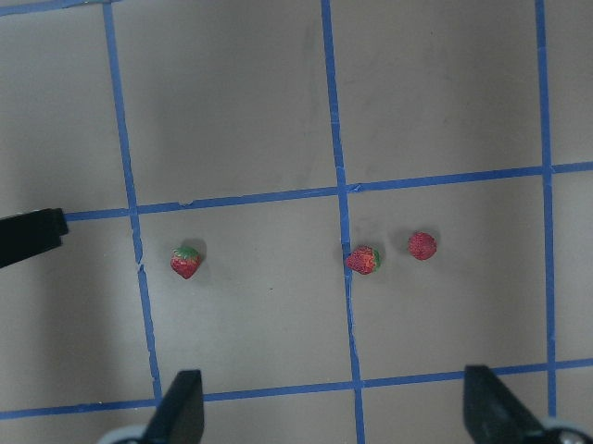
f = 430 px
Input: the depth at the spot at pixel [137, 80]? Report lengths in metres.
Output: 0.479 metres
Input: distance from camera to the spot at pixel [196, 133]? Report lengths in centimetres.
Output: 48.6 centimetres
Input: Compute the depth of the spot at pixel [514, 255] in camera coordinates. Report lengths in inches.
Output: 19.7 inches
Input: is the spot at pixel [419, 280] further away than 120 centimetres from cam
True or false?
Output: false
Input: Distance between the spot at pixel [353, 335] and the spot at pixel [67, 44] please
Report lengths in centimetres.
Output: 46.4 centimetres
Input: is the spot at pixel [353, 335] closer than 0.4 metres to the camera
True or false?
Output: false
